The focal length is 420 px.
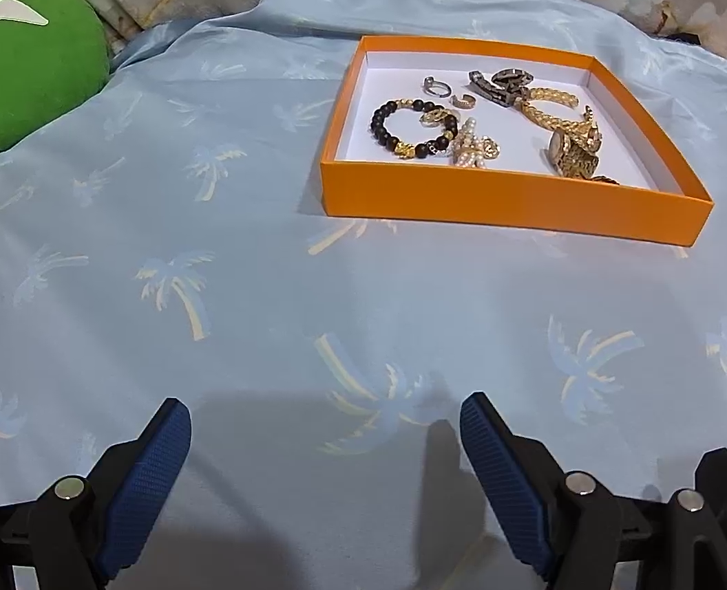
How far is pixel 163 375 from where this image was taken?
0.144 m

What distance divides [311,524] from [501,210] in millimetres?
152

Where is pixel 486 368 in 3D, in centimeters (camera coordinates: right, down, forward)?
(4.4, 2.6, 14.5)

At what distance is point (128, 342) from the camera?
153 millimetres

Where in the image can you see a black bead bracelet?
(392, 126)

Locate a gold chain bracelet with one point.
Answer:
(553, 104)

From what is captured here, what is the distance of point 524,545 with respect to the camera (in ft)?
0.224

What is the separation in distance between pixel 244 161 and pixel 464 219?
0.439 ft

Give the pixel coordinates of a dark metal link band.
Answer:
(500, 84)

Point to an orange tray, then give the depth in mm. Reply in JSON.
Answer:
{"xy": [507, 195], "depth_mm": 180}

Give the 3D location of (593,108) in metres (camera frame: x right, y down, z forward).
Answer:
(0.188, -0.146, 0.279)

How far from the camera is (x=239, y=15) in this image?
0.362 meters

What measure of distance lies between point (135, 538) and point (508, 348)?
13.2cm

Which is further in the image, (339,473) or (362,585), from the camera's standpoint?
(339,473)

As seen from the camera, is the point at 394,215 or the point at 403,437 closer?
the point at 403,437

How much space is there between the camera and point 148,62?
1.195 ft

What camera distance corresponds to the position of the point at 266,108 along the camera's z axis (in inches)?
11.20

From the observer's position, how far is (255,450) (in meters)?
0.126

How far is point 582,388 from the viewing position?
0.137 m

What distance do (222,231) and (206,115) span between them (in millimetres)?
135

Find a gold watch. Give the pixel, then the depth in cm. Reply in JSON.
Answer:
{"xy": [572, 149], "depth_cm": 21.7}

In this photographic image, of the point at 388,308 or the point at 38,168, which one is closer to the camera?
the point at 388,308
